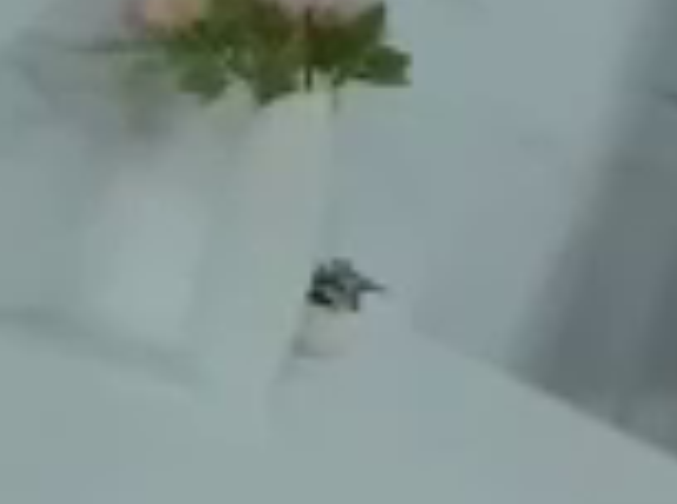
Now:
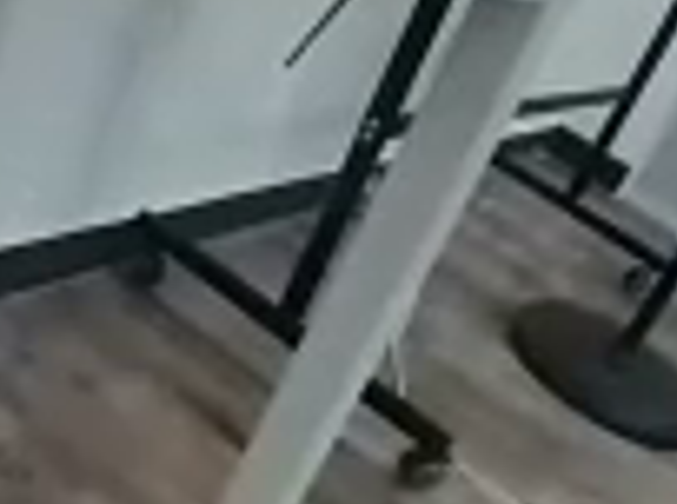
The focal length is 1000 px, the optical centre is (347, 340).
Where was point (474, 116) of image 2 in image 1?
out of view
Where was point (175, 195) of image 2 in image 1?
out of view
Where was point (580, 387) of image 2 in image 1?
out of view
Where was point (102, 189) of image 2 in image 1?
out of view
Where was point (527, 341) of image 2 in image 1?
out of view
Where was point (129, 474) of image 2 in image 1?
out of view
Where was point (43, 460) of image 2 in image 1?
out of view
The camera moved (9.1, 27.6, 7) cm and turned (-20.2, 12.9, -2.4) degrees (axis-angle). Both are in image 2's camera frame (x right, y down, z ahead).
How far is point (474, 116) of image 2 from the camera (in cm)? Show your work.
Match in image 1: out of view, so can't triangulate
Estimated depth ≈ 67.6 cm
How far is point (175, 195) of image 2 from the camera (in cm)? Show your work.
Match in image 1: out of view, so can't triangulate
Estimated depth ≈ 153.4 cm
